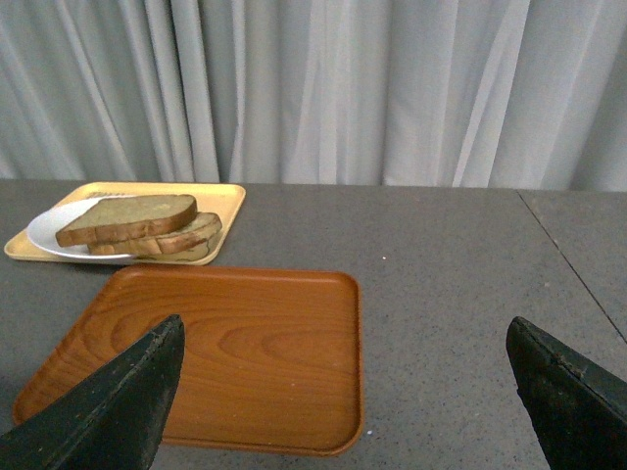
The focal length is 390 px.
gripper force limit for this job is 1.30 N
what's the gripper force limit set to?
1.30 N
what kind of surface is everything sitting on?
it's all on a dark grey, slightly speckled tabletop.
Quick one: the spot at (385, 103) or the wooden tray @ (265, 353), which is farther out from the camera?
It's the spot at (385, 103).
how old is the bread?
can't tell from the photo
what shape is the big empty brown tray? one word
rectangular
